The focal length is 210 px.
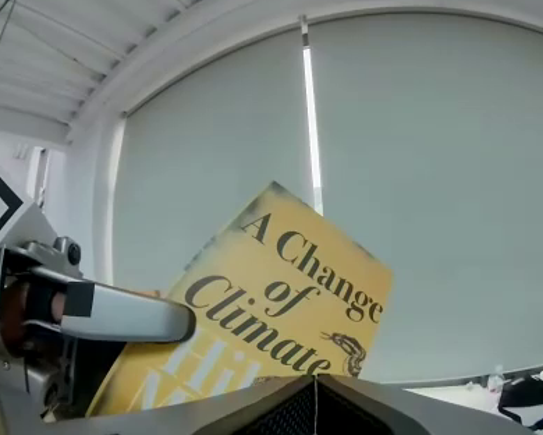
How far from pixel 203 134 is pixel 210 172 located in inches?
10.81

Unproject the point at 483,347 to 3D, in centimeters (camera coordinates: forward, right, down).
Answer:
(50.3, 92.1, 53.6)

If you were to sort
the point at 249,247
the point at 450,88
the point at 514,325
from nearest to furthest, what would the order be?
the point at 249,247 → the point at 514,325 → the point at 450,88

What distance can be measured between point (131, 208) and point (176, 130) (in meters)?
0.64

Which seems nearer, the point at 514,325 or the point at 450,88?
the point at 514,325

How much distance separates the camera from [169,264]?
4.209 feet

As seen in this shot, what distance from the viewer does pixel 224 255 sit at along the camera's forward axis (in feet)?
0.55

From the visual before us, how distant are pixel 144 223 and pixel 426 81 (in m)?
1.87

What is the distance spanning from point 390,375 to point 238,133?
147.4 cm

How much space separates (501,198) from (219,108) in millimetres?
1589

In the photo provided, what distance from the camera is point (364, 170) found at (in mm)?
886

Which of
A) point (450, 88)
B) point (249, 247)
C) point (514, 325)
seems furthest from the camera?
point (450, 88)

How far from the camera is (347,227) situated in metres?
0.88

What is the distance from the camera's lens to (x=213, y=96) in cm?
135.6

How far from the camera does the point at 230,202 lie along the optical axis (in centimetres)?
115.3

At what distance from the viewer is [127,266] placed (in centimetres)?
148.2

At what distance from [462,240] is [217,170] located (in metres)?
1.27

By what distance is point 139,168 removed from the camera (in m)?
1.56

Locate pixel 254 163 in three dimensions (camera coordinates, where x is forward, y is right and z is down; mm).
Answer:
(1132, -93, -279)

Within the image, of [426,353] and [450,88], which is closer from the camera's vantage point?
[426,353]

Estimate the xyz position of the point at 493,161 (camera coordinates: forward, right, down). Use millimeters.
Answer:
(636, 959, -325)

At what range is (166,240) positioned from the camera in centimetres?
131.8
